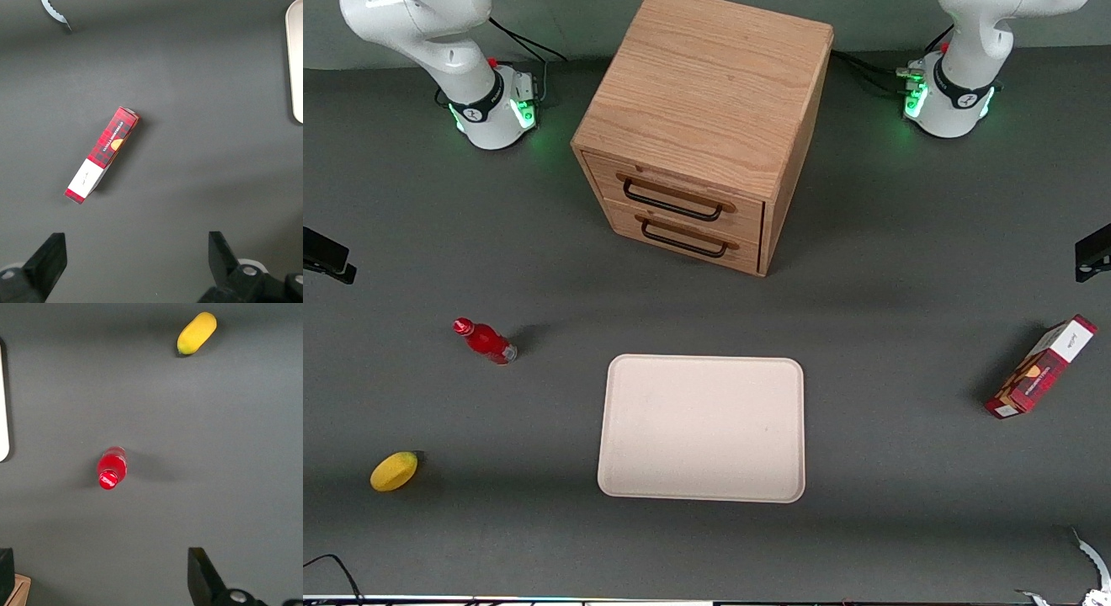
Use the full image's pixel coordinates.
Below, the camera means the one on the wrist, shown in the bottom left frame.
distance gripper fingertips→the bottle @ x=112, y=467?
I estimate 313 millimeters.
